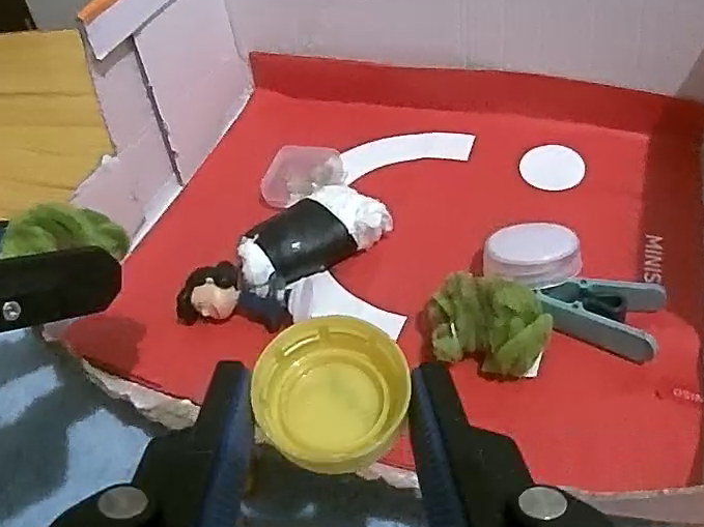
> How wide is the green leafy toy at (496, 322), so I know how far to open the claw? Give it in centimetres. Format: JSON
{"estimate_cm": 2.8}
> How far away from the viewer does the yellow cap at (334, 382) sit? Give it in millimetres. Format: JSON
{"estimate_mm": 119}
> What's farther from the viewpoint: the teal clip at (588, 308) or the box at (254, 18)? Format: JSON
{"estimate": "box"}
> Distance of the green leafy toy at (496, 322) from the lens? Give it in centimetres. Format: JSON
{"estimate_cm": 21.3}
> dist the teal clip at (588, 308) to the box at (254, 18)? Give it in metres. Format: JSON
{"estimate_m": 0.233}
